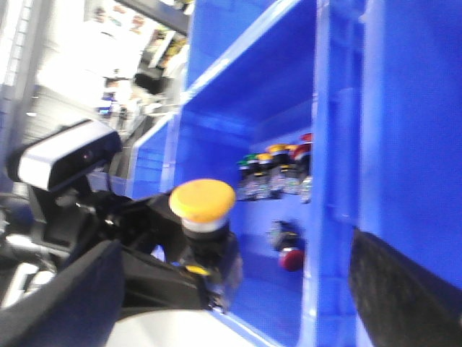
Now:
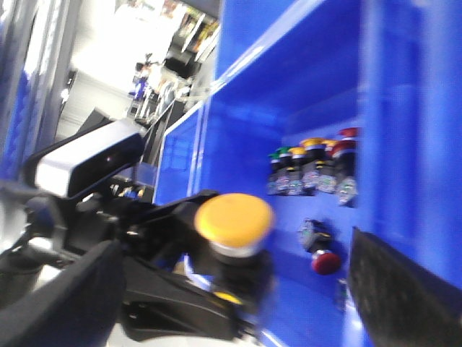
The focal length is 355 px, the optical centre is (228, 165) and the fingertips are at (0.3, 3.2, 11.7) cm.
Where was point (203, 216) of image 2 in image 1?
[174, 197]
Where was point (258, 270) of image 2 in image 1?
[223, 244]
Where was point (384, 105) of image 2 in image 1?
[331, 106]
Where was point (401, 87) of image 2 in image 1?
[345, 91]
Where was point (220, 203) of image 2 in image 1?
[189, 187]
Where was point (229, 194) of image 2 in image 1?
[198, 180]
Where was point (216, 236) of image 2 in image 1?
[186, 213]
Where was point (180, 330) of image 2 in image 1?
[155, 304]
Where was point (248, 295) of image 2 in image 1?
[215, 266]
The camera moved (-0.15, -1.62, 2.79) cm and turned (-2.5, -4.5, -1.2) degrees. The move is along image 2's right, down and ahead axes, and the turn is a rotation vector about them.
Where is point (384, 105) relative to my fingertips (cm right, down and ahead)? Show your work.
Match in image 1: (331, 106)
Lens distortion: small, but the shift is too small to rely on once the turn is undone
Depth ≈ 24.0 cm
Right of the camera ≈ 10.4 cm
Down from the camera ≈ -4.0 cm
Offset = (right, down, depth) − fingertips = (10.4, -4.0, 24.0) − (0.3, 3.2, 11.7) = (10.1, -7.2, 12.3) cm
Between the fingers? no
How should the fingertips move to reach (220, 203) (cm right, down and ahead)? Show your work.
Match in image 1: (189, 187)
Lens distortion: small
Corrected for the turn = (189, 187) rotated by (2.5, 4.5, 1.2) degrees = (217, 171)
Parallax in y = 171 − 203 = -32 px
Pixels from centre = 171 − 165 = 6 px
Depth = (focal length × move down − pixels from centre × move ahead) ÷ parallax = (355 × (-1.62) − 6 × 2.79) ÷ (-32) = (-575.1 − 16.74) ÷ (-32) = -591.84 ÷ (-32) = 18.5 cm
Right of the camera = (x − centre x) × depth ÷ focal length = (220 − 228) × 18.5 ÷ 355 = -0.4 cm
Down from the camera = (y − centre y) × depth ÷ focal length = (203 − 165) × 18.5 ÷ 355 = 2.0 cm
Offset = (right, down, depth) − fingertips = (-0.4, 2.0, 18.5) − (0.3, 3.2, 11.7) = (-0.7, -1.2, 6.8) cm
Between the fingers? no
